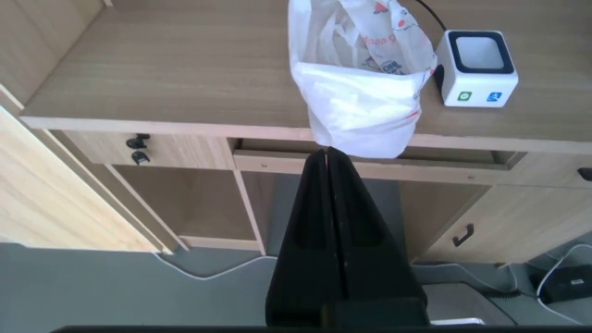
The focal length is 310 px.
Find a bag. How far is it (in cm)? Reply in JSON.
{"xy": [363, 88], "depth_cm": 37.3}
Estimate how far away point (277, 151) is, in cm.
57.8
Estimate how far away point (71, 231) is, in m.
0.882
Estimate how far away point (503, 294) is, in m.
0.984
